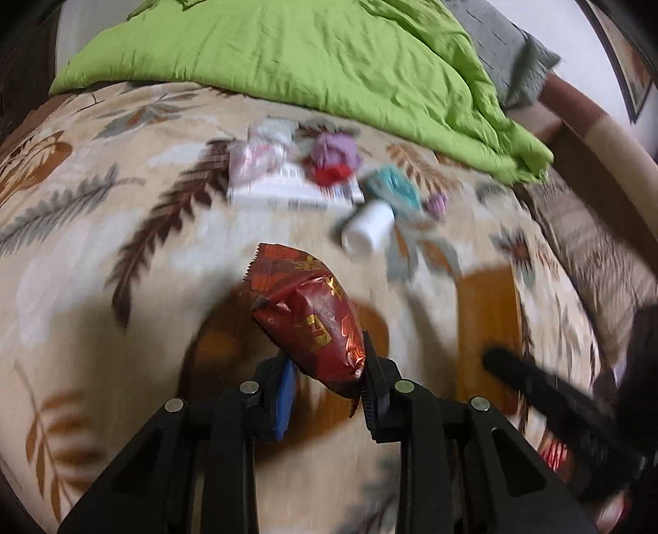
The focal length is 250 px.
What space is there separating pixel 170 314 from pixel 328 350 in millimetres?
102

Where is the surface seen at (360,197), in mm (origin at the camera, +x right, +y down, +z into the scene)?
(30, -71, 227)

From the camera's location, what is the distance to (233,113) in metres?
0.285

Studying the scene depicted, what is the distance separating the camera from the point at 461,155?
455 millimetres

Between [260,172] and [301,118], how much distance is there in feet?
0.705

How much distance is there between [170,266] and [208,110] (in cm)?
26.2

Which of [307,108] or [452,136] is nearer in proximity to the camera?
[307,108]

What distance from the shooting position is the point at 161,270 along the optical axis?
0.460 feet

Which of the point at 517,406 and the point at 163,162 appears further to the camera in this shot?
the point at 163,162

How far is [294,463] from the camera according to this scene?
4.17 inches

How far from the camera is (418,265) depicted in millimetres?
233

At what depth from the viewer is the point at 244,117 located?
288 millimetres

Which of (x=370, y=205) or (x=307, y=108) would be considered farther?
(x=307, y=108)

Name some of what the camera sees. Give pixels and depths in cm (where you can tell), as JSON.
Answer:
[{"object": "green quilt", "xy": [288, 54]}, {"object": "red scrap", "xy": [330, 175], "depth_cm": 21.5}, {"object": "clear bag", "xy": [263, 152]}, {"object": "blanket", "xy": [103, 288]}, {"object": "red wrapper", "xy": [308, 325], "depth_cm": 8.7}]

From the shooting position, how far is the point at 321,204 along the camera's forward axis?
220mm

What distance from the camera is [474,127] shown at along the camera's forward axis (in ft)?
1.549

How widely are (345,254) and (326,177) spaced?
74mm

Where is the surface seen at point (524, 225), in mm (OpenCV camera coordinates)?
(401, -98, 394)
